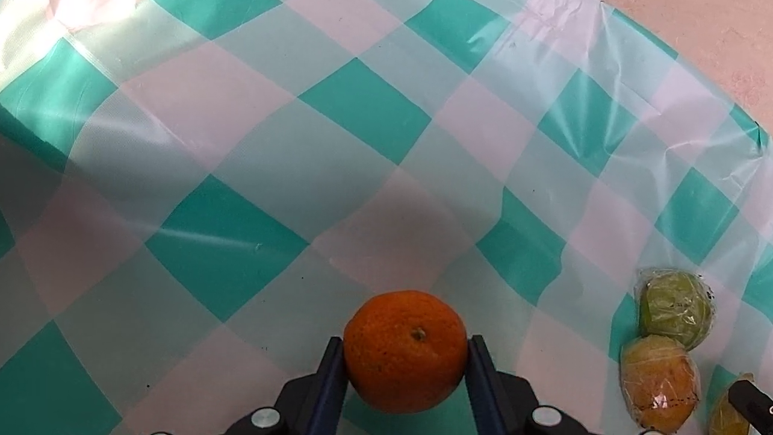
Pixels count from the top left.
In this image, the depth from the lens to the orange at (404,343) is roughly 4 in.
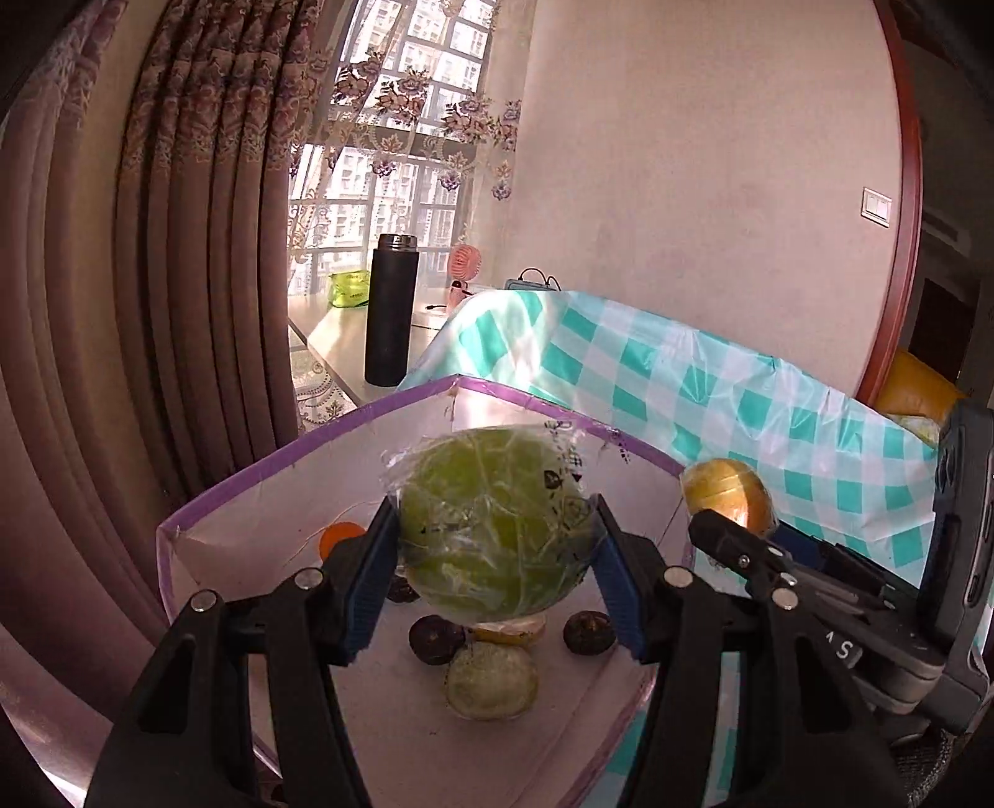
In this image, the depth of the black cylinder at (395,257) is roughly 18 in.
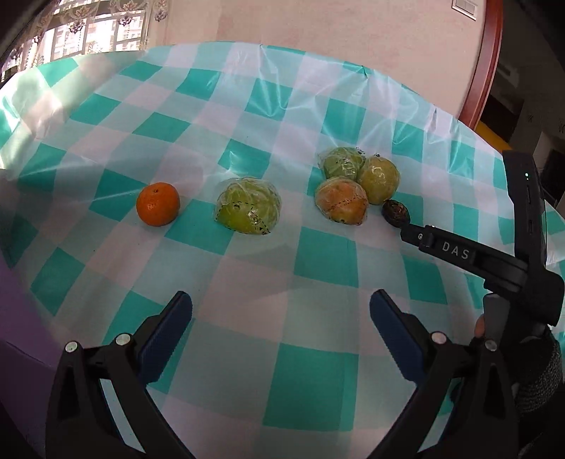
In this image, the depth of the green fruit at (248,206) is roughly 7 in.
